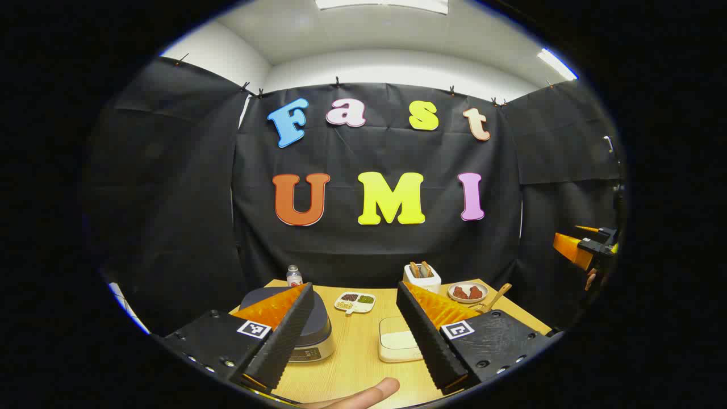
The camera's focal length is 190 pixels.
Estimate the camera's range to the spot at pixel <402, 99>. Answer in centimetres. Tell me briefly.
Around 90.0 centimeters.
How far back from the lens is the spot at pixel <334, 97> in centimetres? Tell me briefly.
91.6 centimeters or so.
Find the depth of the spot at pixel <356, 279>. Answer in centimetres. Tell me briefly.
Close to 83.9 centimeters.
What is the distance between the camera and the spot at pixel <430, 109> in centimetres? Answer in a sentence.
Its depth is about 86.8 centimeters.
